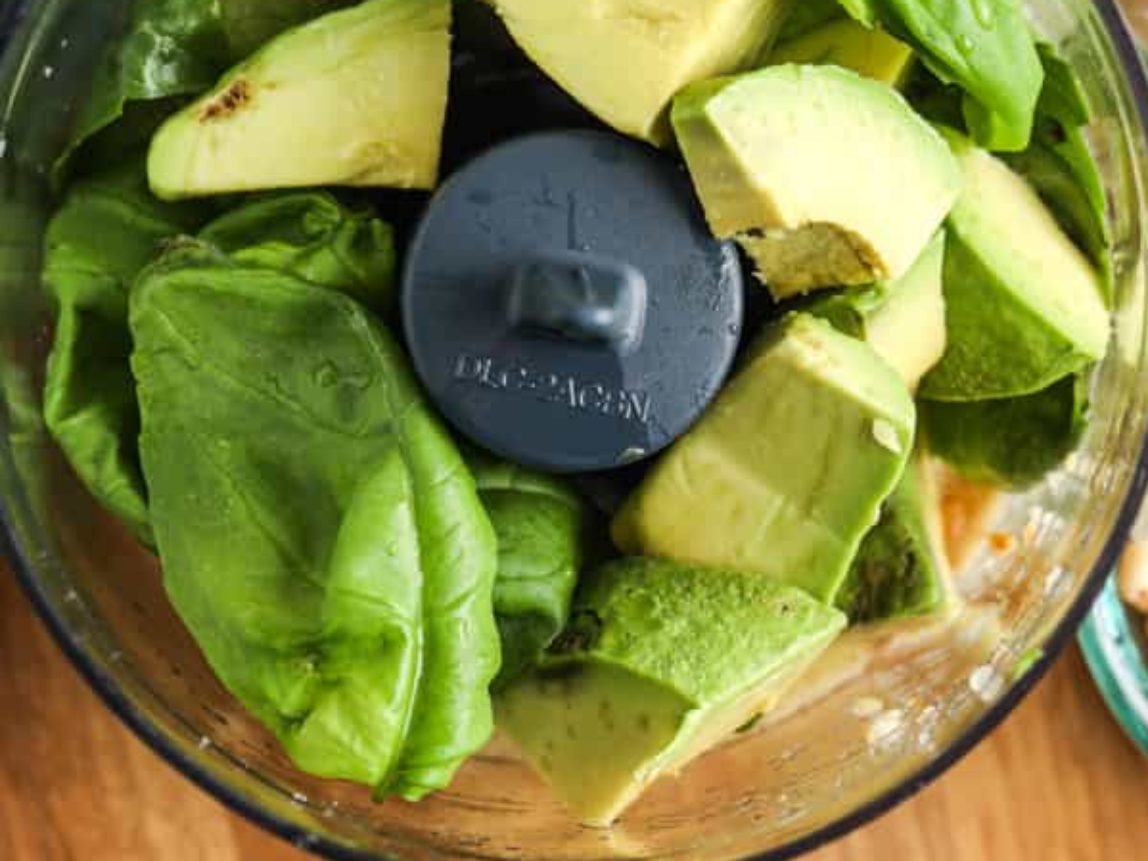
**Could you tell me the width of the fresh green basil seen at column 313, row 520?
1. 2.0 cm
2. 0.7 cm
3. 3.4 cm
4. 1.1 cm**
3

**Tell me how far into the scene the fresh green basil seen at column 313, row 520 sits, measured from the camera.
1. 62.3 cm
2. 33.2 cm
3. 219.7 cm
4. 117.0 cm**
2

